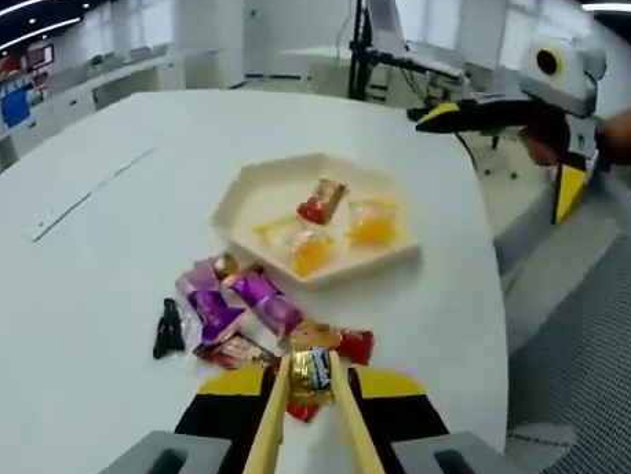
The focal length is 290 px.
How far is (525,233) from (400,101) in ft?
7.345

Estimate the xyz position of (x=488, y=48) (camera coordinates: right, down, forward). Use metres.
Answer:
(2.572, -2.781, 3.063)

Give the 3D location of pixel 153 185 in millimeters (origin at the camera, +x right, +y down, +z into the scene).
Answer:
(-237, -77, 377)

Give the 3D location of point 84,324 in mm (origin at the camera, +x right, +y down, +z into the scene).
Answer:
(-214, 81, 198)

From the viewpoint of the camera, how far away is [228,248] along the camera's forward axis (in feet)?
0.935

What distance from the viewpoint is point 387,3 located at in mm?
734

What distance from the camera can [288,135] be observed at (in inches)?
20.22

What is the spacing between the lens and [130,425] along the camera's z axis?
144 mm

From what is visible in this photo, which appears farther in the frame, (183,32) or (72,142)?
(183,32)

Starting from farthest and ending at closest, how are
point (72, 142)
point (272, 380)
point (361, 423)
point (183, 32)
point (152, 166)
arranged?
point (183, 32)
point (72, 142)
point (152, 166)
point (272, 380)
point (361, 423)

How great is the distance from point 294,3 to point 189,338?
497.1 centimetres

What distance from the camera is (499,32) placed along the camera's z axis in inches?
111.54

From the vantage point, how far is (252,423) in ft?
0.217

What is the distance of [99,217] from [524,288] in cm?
54.8

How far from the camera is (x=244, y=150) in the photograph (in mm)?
462

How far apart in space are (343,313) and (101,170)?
0.497m

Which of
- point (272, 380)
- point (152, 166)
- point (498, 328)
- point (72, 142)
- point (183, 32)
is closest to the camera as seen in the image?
point (272, 380)

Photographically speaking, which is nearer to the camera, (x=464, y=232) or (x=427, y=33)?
(x=464, y=232)

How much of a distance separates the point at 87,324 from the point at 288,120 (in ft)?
1.736

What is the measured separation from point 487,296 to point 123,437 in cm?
33.8

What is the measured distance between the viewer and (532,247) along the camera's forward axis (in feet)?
0.885

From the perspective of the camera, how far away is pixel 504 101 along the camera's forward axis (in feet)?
0.716
